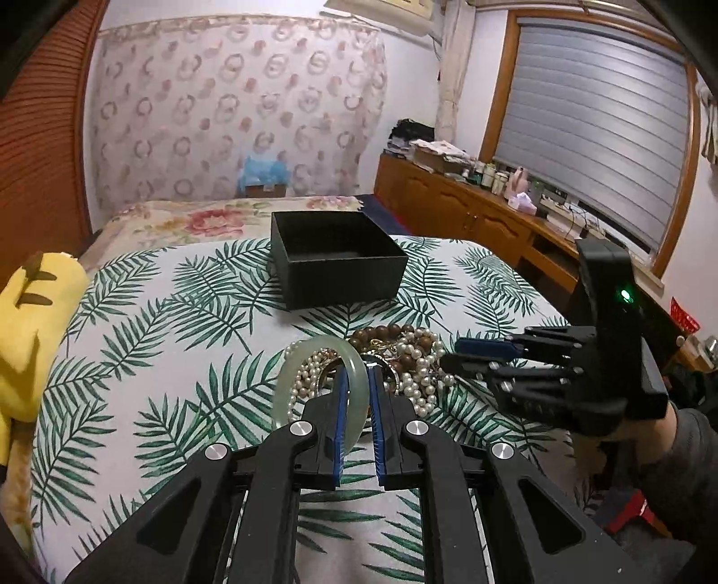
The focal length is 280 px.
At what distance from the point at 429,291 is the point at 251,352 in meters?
0.229

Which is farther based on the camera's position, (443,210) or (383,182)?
(383,182)

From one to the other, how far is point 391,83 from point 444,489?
2526 millimetres

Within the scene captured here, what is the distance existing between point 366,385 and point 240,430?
10.8cm

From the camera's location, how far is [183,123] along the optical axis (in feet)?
4.314

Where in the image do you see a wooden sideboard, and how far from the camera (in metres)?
[471,211], 1.453 metres

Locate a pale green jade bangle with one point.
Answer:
[296, 364]

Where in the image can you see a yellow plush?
(32, 333)

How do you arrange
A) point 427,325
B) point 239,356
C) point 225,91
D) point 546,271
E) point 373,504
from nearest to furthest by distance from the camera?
point 373,504 < point 239,356 < point 427,325 < point 546,271 < point 225,91

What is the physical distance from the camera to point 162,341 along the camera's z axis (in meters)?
0.204

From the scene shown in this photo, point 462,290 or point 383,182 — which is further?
point 383,182

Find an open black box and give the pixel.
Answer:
(334, 256)

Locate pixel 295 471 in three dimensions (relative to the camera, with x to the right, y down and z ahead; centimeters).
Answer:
(-1.7, 4.5, 6.5)

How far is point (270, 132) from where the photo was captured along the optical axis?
5.521 ft

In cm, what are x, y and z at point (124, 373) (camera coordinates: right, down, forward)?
(-19.8, 5.8, 16.6)

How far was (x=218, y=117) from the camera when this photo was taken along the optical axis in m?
1.422

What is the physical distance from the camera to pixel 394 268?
0.942 ft

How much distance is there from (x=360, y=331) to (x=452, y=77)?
2386mm

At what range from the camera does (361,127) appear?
6.199ft

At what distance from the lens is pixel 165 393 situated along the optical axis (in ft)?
0.550

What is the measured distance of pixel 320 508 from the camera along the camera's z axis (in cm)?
13.4
